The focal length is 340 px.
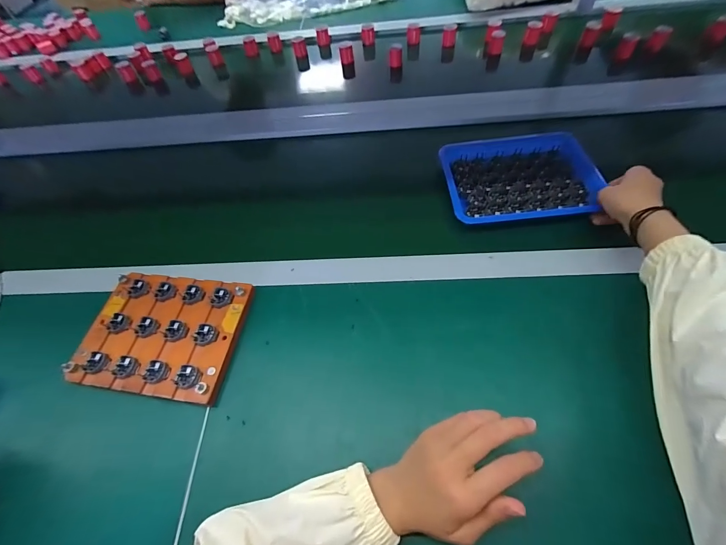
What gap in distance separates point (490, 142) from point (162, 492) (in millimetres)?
637

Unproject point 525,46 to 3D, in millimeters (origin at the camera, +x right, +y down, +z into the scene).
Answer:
(368, -511, 776)

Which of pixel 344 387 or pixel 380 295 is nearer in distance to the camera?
pixel 344 387

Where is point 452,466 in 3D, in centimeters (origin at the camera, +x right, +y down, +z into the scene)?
(6.8, 14.6, 25.8)

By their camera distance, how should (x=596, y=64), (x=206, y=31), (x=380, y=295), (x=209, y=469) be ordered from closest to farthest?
(x=209, y=469) → (x=380, y=295) → (x=596, y=64) → (x=206, y=31)

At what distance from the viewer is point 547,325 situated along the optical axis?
403mm

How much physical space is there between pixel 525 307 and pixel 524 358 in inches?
2.66

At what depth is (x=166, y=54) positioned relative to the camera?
0.852 metres

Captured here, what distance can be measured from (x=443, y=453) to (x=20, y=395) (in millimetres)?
471

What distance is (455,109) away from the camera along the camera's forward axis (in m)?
1.284

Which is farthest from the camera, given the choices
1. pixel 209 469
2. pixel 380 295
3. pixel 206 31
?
pixel 206 31

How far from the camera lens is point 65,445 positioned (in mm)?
370

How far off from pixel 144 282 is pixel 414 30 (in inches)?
30.73

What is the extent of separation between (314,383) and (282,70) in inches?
34.16

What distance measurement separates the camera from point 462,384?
1.263ft

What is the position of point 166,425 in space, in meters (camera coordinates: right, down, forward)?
(-0.212, 0.165, 0.369)

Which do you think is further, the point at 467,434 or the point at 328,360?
the point at 328,360

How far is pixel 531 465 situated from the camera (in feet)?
0.863

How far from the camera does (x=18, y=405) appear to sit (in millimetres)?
389

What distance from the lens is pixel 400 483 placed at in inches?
11.24

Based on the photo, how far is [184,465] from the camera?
1.154 feet

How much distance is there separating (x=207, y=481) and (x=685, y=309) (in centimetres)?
46.5

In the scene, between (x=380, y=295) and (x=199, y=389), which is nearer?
(x=199, y=389)
